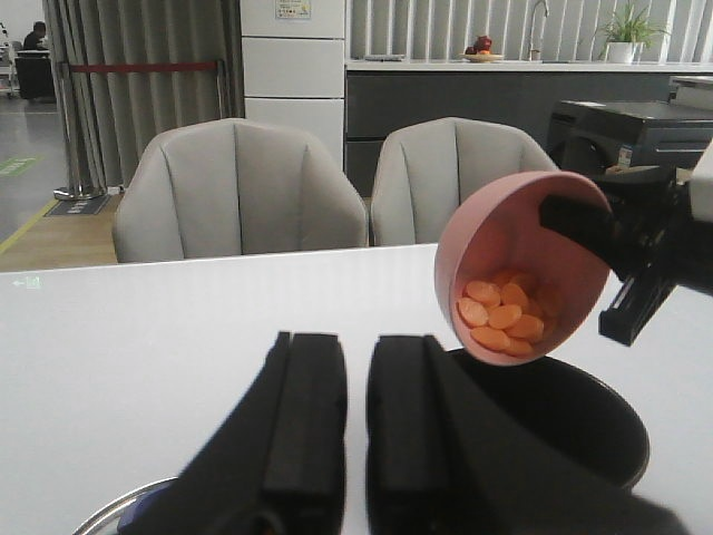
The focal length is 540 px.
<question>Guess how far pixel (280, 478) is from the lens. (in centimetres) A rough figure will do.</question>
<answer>Estimated at 7 centimetres.</answer>
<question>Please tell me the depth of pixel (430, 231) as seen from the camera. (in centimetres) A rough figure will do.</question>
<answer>About 123 centimetres from the camera.</answer>
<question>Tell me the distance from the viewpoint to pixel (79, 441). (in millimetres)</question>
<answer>Roughly 480 millimetres from the viewpoint.</answer>
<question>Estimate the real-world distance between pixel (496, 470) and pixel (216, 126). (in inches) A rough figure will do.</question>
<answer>Close to 45 inches.</answer>
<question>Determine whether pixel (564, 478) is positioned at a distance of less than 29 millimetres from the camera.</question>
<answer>No</answer>
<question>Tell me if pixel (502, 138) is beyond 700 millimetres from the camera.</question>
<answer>Yes</answer>
